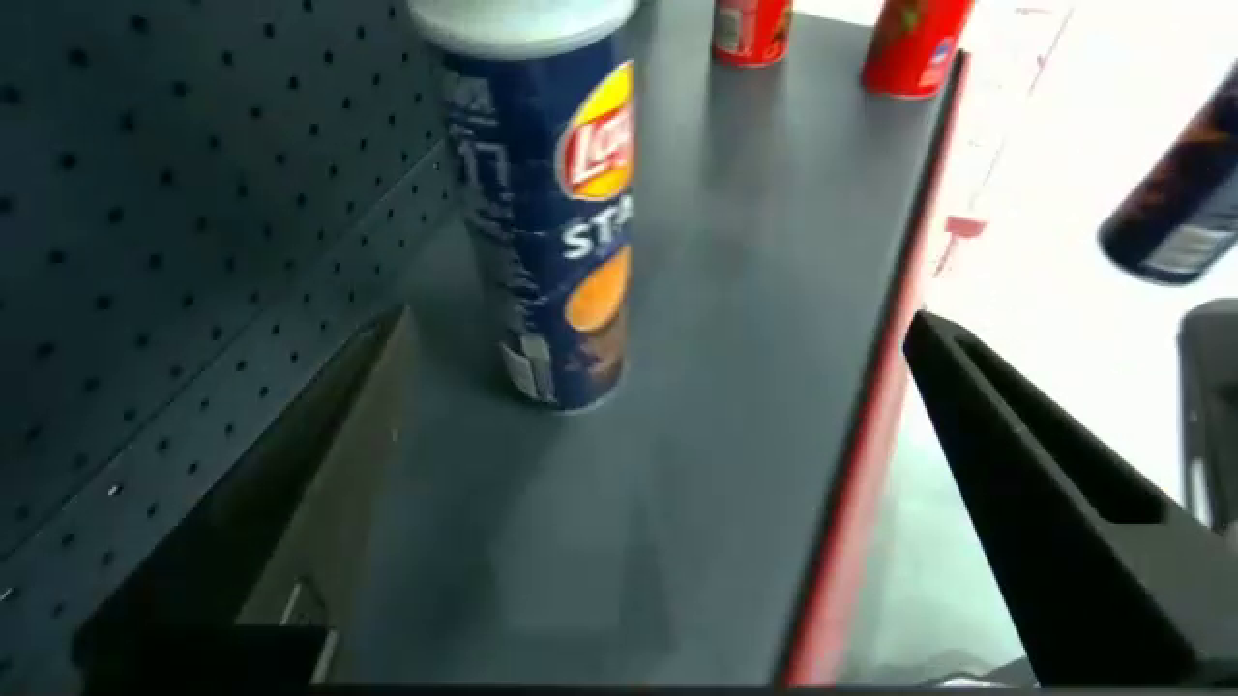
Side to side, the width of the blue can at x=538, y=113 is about 65 millimeters.
